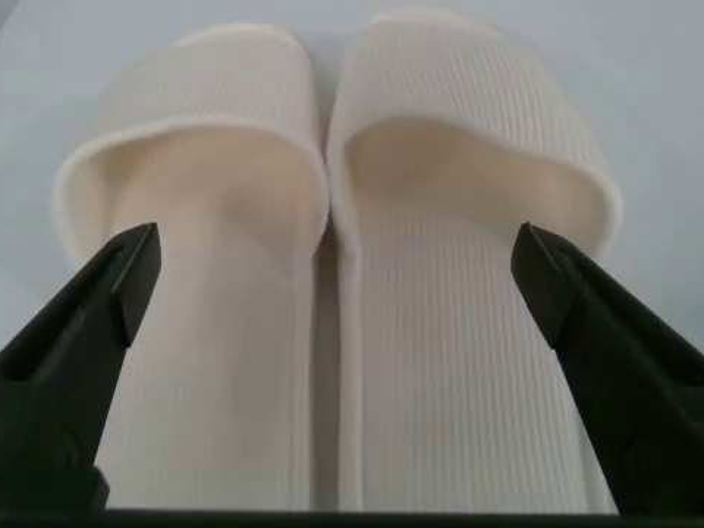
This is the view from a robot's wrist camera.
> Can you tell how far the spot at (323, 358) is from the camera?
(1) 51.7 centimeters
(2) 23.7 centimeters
2
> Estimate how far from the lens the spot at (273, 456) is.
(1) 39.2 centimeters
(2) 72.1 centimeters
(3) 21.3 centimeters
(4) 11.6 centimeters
3
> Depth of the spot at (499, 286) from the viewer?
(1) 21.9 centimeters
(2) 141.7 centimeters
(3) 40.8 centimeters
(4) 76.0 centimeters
1
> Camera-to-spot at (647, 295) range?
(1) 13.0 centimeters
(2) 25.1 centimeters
2
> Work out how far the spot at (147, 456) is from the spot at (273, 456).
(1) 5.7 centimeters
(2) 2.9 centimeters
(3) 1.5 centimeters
1
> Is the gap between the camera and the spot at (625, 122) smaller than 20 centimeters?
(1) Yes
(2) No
2
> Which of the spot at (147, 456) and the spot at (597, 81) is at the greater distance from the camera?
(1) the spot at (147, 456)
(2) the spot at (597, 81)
2
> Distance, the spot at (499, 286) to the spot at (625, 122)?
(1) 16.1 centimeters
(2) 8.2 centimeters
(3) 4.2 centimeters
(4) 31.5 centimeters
1
